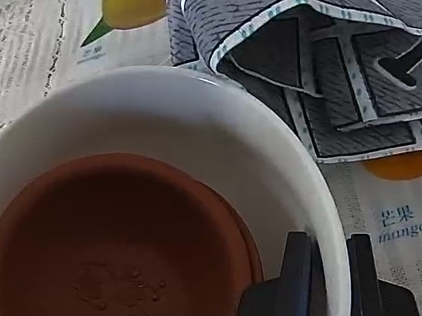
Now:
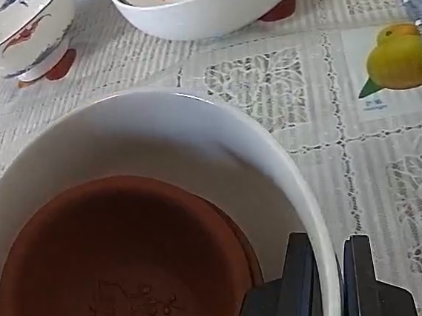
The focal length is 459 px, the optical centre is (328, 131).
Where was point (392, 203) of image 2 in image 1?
hidden
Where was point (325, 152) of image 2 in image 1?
hidden
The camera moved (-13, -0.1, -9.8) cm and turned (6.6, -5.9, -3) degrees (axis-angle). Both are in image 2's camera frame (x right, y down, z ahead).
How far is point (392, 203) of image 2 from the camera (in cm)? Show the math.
Same point in image 1: hidden, so can't triangulate
Depth ~ 27.3 cm
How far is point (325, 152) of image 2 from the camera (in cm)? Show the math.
Same point in image 1: hidden, so can't triangulate
Depth ~ 30.5 cm
